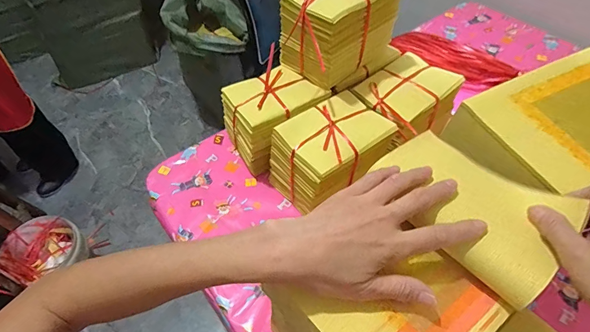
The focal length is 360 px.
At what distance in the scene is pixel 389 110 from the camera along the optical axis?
0.613 meters

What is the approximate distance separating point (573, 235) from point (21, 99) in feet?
5.075

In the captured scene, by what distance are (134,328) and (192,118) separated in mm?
1014

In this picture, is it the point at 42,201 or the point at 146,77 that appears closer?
the point at 42,201

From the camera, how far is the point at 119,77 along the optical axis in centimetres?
201.0

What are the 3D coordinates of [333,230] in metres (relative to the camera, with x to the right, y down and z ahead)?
(0.029, 0.051, 0.288)

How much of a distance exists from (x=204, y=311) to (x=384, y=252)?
1.125m

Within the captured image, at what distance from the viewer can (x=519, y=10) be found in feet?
3.596

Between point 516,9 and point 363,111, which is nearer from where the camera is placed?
point 363,111

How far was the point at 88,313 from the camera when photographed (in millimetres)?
283

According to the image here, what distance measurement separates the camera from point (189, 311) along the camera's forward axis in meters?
1.235

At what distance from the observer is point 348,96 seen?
635 mm

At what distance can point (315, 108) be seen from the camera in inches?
23.53

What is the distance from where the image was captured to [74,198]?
4.960ft

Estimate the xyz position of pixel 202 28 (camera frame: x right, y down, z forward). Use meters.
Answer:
(-0.435, -0.632, 1.673)

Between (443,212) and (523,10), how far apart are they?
1023 millimetres

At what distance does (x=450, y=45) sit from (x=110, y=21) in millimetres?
1638

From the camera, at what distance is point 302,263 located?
27.3 cm

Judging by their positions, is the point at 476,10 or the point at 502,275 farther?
the point at 476,10

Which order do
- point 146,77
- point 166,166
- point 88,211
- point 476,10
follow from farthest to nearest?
point 146,77, point 88,211, point 476,10, point 166,166

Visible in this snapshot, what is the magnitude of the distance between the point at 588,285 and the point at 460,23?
87.3cm

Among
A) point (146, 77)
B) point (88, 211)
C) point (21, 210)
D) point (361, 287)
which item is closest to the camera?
point (361, 287)

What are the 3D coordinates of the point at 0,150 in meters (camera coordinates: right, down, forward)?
(-1.275, -0.069, 1.461)
